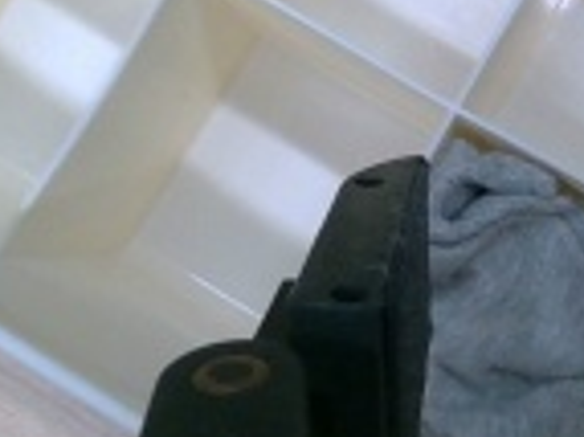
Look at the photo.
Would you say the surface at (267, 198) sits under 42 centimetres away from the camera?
yes

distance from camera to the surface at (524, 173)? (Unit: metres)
0.156 metres

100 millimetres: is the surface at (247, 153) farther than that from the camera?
yes

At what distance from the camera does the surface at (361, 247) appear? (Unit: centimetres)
8.3 centimetres

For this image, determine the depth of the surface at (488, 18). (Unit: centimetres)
20.2 centimetres

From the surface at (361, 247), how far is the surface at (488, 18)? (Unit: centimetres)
13.4 centimetres

